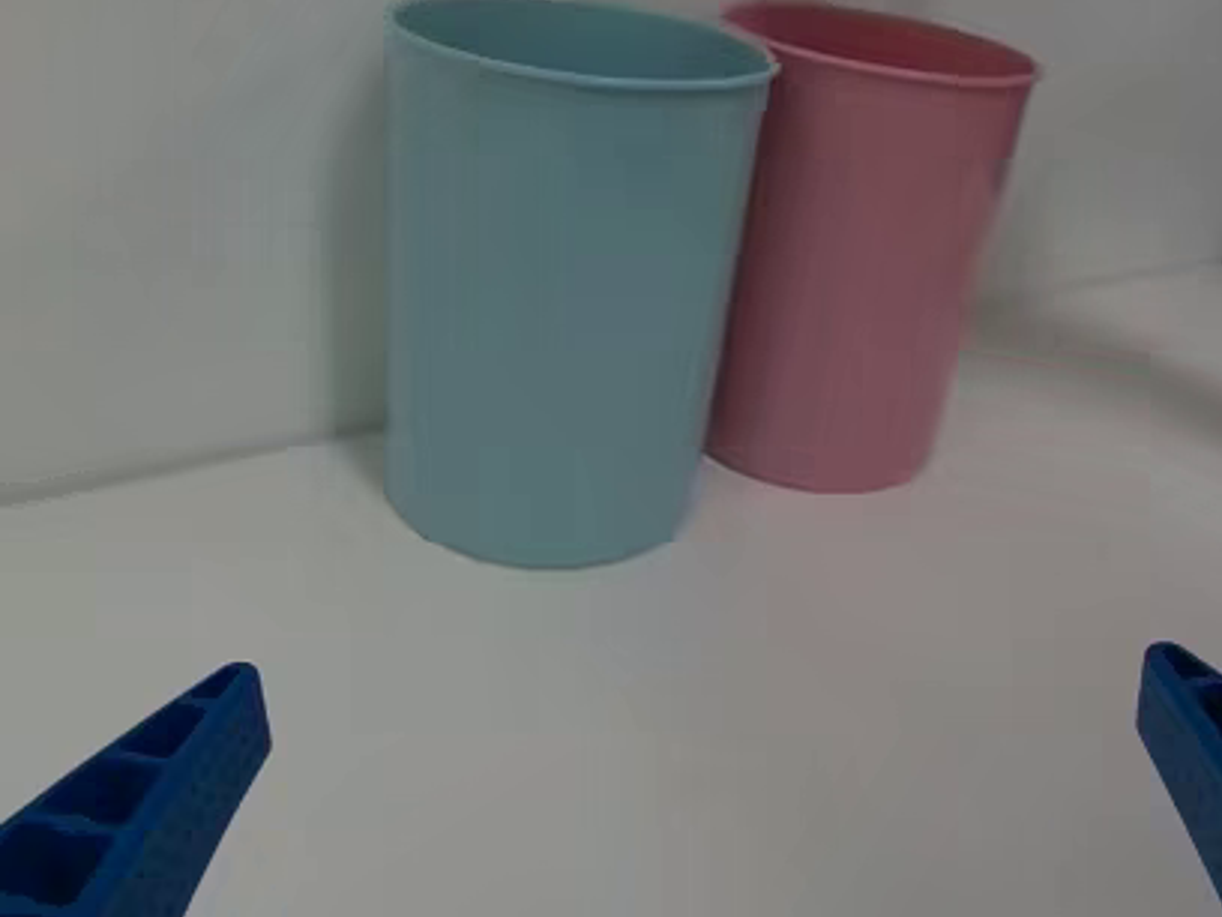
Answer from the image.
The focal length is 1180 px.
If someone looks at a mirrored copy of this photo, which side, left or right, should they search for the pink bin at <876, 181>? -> left
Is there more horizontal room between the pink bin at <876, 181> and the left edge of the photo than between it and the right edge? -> yes
